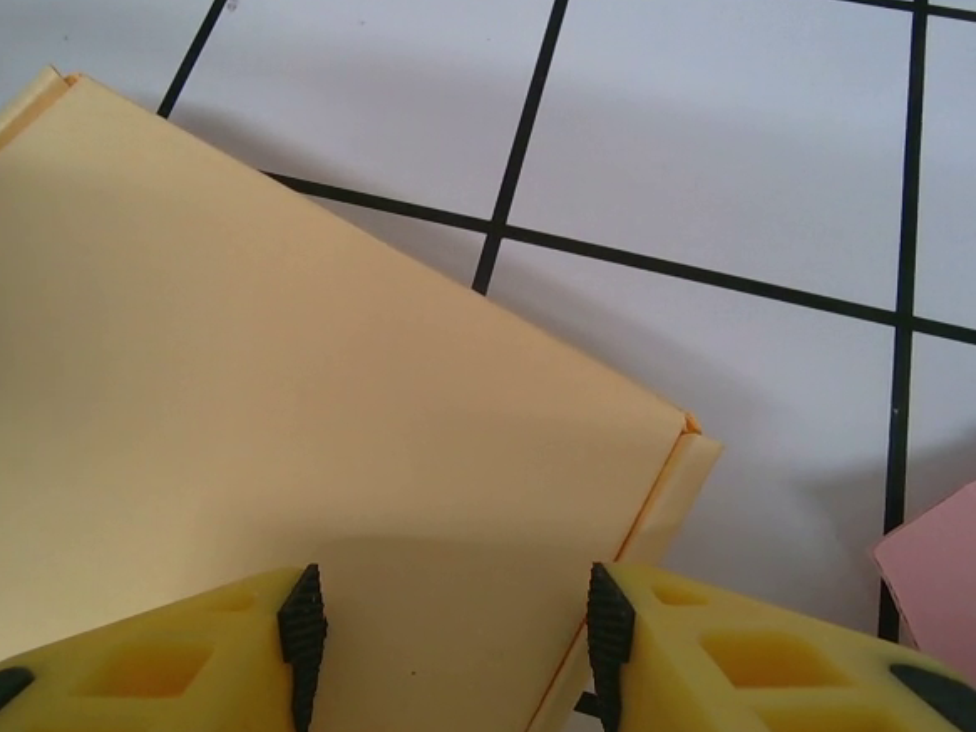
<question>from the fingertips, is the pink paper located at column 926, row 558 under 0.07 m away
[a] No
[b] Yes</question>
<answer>[a] No</answer>
